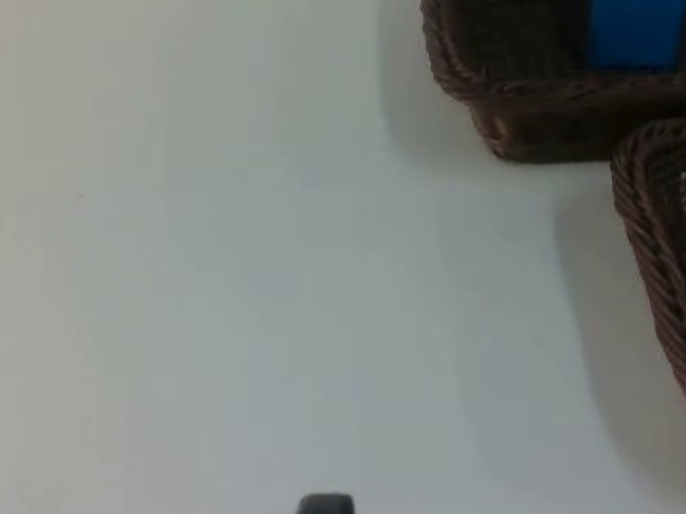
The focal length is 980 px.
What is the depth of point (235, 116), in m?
0.601
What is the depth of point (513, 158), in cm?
55.8
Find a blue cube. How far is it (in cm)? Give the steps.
Location: (637, 4)
Endpoints: (590, 7), (685, 7)
Size in pixels = 685 − 590 = 95 px
True size ≈ 5.1 cm
Distance from the camera = focal length × true size / size in pixels = 980 × 5.1 / 95 = 52.6 cm
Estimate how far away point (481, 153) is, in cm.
57.2
